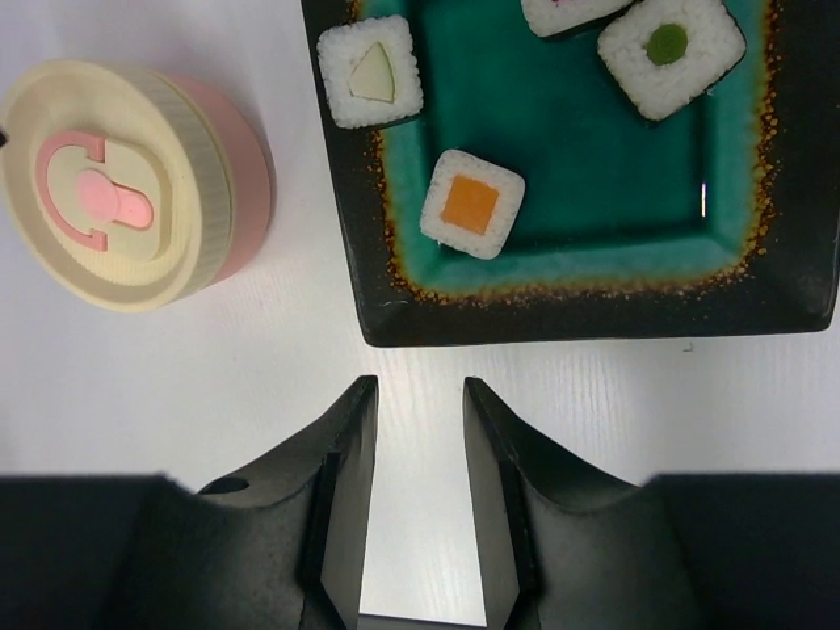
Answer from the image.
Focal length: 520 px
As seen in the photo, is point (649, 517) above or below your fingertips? Below.
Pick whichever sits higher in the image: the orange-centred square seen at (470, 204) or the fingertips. The orange-centred square seen at (470, 204).
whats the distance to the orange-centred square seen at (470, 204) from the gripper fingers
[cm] About 10.4cm.
